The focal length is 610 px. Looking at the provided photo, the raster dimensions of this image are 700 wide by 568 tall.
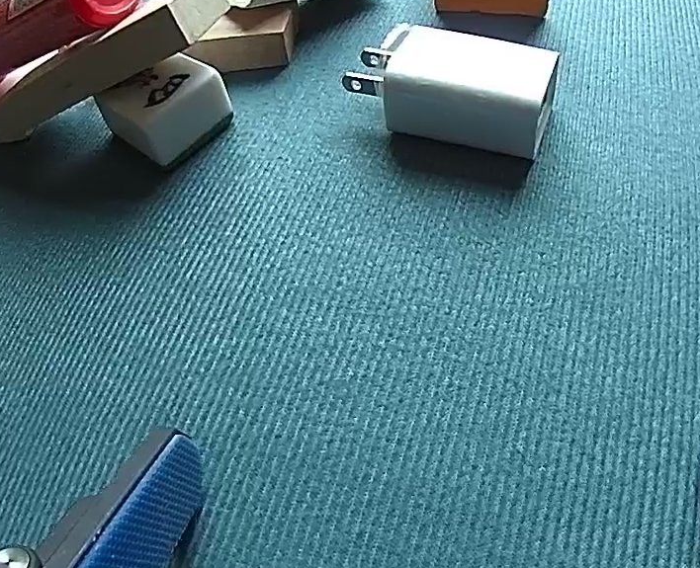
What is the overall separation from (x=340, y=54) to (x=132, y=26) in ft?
0.247

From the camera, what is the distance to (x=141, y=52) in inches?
6.12

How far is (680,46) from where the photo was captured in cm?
17.9

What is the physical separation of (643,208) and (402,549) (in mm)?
101

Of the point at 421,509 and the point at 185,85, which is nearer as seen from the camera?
the point at 421,509

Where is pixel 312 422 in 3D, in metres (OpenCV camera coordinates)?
(-0.008, 0.029, 0.124)

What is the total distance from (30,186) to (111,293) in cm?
6.8

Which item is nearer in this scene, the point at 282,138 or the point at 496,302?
the point at 496,302

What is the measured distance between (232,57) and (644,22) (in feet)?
0.489

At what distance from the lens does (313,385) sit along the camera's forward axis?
129 millimetres

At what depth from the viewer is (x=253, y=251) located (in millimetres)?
153

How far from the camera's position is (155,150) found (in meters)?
0.169

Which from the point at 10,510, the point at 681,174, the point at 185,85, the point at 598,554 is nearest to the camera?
the point at 598,554

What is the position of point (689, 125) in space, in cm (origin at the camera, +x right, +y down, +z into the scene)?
(9.9, -4.7, 15.6)

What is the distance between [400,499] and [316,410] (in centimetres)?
2.6

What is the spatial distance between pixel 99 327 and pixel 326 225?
0.212ft

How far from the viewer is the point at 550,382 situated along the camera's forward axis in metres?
0.120

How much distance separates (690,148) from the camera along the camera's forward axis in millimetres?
151

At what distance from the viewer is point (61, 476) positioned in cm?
12.5

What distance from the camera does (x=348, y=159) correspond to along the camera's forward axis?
0.167m

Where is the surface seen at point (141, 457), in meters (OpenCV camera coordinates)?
(-0.038, 0.031, 0.103)

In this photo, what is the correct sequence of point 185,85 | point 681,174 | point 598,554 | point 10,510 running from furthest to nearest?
point 185,85 → point 681,174 → point 10,510 → point 598,554

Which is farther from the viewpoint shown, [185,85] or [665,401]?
[185,85]
